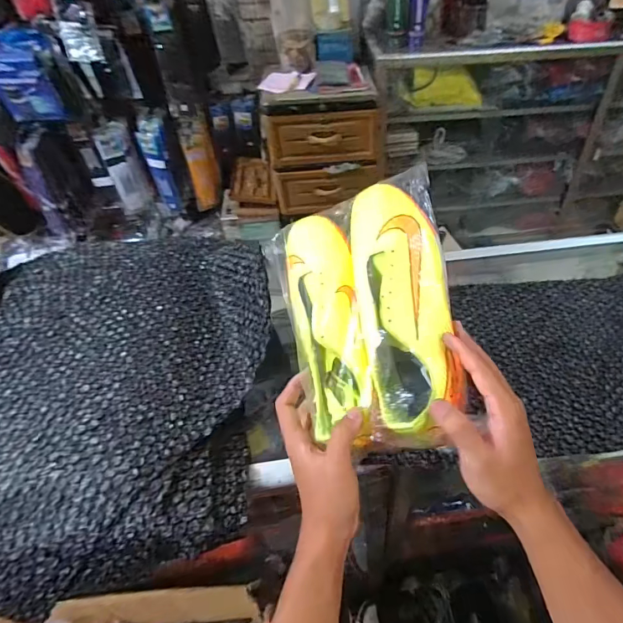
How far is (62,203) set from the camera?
1.962 meters

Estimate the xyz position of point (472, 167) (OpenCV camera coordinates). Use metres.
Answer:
(0.768, -0.679, 1.882)

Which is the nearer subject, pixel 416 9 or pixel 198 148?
pixel 416 9

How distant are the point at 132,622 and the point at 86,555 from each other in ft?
1.306

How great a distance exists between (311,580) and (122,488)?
22.6 cm

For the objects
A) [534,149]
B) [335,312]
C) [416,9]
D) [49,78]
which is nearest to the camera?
[335,312]

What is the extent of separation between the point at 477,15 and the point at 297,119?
818mm

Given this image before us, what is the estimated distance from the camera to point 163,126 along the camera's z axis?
182.1cm

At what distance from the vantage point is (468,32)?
157.9 cm

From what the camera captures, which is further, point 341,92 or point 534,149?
point 534,149

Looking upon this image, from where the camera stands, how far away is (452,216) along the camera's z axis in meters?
2.086

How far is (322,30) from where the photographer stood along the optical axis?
1.603m

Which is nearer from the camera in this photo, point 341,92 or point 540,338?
point 540,338

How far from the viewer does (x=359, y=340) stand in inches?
15.93

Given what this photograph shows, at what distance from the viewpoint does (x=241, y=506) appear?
0.466m

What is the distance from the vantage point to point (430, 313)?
0.401m

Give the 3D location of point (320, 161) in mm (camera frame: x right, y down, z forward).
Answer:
(49, -583, 1635)

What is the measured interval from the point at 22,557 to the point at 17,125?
1846mm

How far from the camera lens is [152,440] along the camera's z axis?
0.495 meters

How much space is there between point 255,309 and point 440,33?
162.7cm

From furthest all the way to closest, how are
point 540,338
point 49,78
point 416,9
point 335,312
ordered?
point 49,78 > point 416,9 > point 540,338 > point 335,312

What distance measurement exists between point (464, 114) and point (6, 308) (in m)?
1.725

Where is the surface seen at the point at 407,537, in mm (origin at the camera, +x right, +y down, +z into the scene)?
(283, 649, 1154)
